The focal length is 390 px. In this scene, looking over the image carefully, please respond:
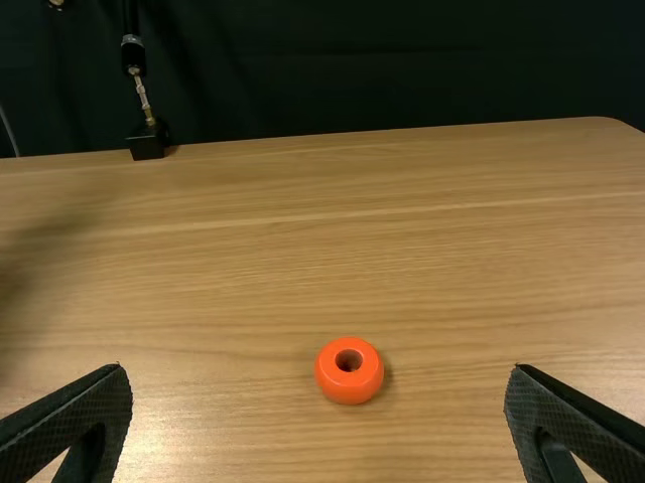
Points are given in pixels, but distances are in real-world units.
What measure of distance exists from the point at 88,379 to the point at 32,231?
0.439 metres

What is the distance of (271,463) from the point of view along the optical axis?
0.217 m

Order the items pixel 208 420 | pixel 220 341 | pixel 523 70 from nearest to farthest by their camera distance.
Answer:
1. pixel 208 420
2. pixel 220 341
3. pixel 523 70

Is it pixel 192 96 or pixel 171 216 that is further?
pixel 192 96

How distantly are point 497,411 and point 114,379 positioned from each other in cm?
22.2

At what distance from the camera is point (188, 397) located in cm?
25.3

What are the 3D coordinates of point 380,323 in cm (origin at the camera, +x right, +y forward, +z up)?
(4.8, 29.4, -6.0)

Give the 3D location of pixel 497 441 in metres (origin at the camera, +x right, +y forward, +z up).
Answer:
(0.102, 0.218, -0.112)

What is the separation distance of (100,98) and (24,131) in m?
0.177

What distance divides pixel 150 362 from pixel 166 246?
0.144 meters

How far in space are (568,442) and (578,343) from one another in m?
0.241

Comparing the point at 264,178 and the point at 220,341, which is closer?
the point at 220,341

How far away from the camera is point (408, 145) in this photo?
1.796 feet

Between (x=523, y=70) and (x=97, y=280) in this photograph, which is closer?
(x=97, y=280)

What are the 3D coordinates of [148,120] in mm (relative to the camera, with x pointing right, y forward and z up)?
(-251, 584, 185)

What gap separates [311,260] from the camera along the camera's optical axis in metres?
0.358

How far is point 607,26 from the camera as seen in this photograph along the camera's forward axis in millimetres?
599

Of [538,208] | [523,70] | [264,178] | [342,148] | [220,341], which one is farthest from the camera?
[523,70]

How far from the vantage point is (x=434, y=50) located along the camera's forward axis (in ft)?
2.068

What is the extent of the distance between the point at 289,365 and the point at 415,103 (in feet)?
1.836

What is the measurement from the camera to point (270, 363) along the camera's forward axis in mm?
271

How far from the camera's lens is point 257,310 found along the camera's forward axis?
31.2 cm

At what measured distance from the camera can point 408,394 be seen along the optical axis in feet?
0.804
